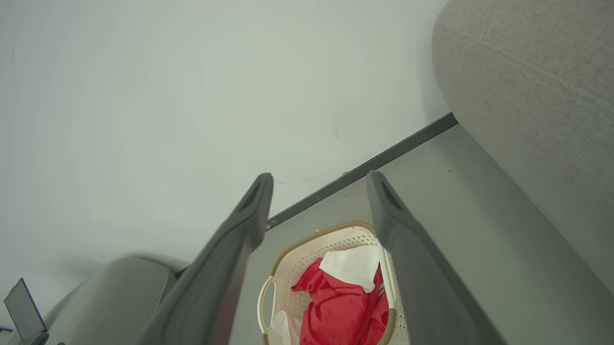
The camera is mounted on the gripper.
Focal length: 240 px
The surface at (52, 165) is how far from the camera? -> 64.2 cm
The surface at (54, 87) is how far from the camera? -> 48.8 cm
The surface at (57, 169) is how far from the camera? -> 65.4 cm
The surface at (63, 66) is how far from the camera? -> 46.3 cm
